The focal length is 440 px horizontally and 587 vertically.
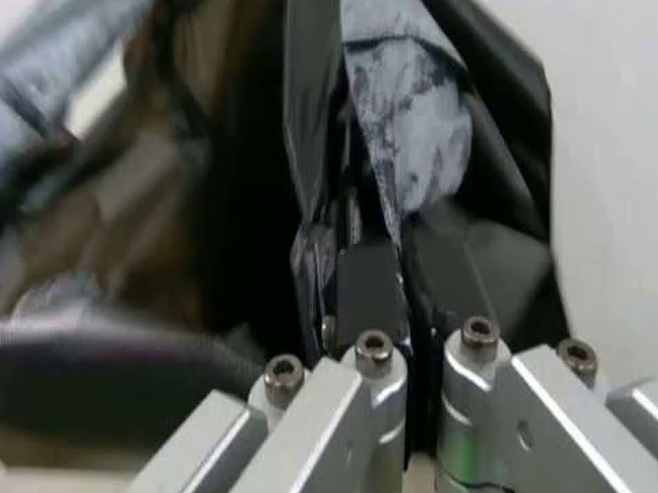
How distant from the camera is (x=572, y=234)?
1.122 ft

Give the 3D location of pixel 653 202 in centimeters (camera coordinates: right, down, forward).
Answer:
(24.3, -2.5, 32.1)

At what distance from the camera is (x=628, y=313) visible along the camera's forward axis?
1.127 ft

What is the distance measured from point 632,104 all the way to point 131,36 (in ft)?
1.088

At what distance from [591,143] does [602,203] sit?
1.43 inches

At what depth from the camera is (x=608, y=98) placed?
0.314m

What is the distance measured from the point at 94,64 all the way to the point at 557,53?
303mm

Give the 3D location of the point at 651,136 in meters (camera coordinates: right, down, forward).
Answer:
(0.236, -0.060, 0.312)

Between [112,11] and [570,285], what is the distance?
34.7 centimetres

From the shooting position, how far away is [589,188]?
1.087 ft

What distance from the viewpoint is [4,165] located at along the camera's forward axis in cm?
19.8

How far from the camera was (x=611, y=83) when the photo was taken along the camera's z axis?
31.2 cm

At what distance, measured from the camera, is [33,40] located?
21.1cm

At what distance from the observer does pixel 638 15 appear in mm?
297

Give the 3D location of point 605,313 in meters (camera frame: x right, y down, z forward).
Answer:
(0.222, 0.041, 0.348)

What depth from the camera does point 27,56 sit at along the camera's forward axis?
0.683 ft

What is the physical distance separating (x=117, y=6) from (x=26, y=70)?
4.7 centimetres
